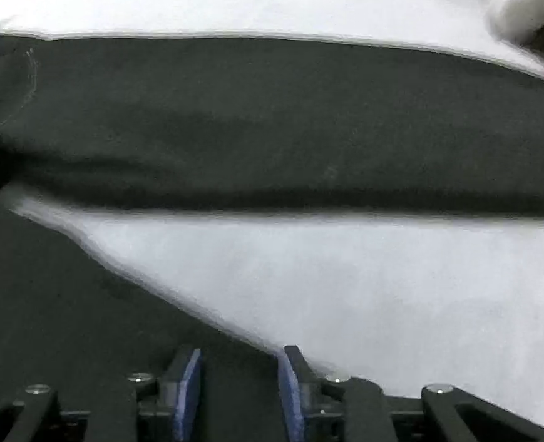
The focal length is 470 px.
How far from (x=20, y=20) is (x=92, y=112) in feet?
1.993

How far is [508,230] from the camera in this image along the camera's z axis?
0.242 meters

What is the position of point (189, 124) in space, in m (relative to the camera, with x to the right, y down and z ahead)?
(-0.053, -0.063, 0.297)

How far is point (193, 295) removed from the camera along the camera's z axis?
20.7cm

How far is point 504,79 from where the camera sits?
1.231 feet

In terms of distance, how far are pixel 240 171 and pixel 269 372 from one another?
0.477 ft

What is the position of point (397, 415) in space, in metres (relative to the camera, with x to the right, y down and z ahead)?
(0.025, 0.038, 0.084)

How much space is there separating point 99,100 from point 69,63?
0.086 meters

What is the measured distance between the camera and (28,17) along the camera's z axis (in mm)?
728

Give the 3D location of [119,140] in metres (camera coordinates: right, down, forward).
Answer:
(-0.094, -0.051, 0.276)

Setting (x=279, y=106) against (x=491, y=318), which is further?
(x=279, y=106)

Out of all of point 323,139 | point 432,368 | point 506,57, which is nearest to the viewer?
point 432,368

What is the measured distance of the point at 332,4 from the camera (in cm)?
64.6

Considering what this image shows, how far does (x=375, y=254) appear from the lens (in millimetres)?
228

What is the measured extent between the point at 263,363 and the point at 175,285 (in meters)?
0.087

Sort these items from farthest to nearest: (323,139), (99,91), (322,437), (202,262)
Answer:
1. (99,91)
2. (323,139)
3. (202,262)
4. (322,437)

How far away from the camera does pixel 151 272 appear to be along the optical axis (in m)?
0.218

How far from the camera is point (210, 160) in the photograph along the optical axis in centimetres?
26.6

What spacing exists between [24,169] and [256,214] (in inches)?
5.59

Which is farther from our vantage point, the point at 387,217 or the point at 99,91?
the point at 99,91

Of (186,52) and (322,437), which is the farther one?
(186,52)

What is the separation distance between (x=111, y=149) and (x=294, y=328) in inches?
6.00

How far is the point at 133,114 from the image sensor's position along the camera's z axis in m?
0.311
